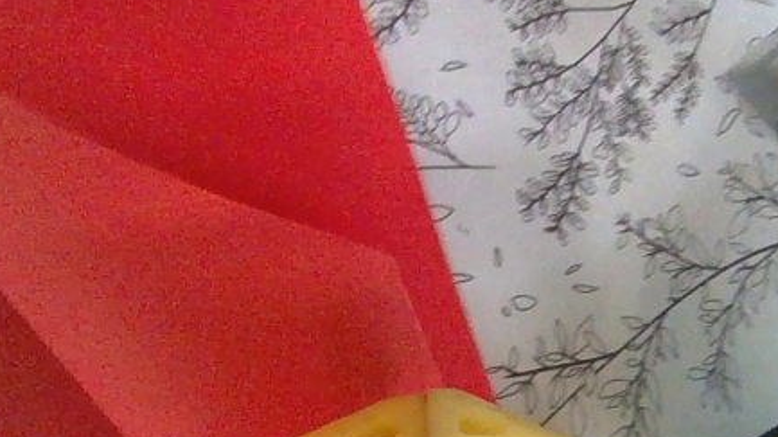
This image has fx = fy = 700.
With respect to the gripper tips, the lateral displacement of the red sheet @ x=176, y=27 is 38 millimeters left.
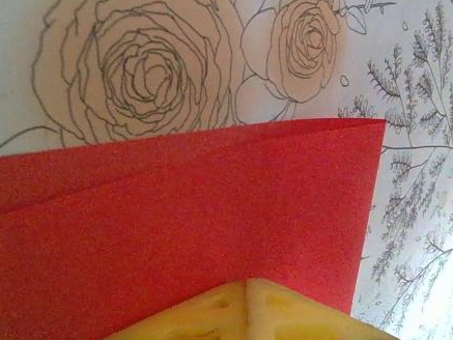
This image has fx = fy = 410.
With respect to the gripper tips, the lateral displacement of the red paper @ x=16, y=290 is 37 millimeters left.
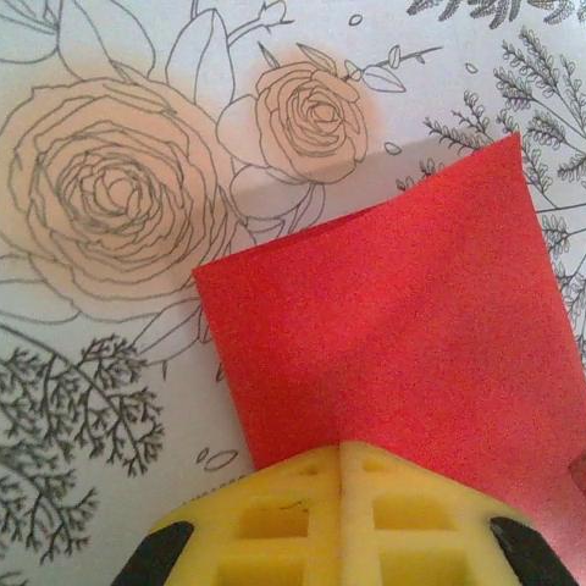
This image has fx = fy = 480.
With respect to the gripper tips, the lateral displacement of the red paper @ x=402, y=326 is 14 millimeters right.
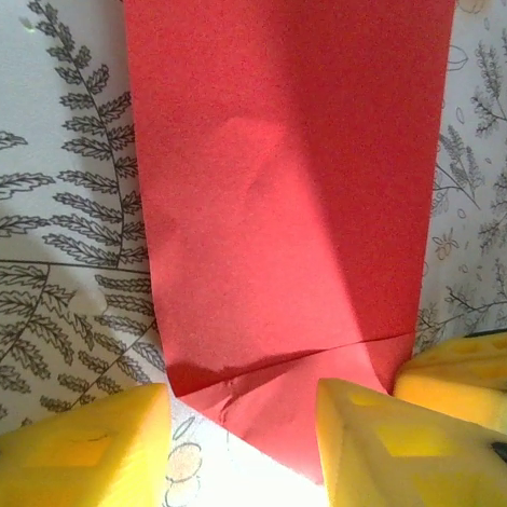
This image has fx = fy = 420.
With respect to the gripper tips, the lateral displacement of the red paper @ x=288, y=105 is 11 millimeters right.
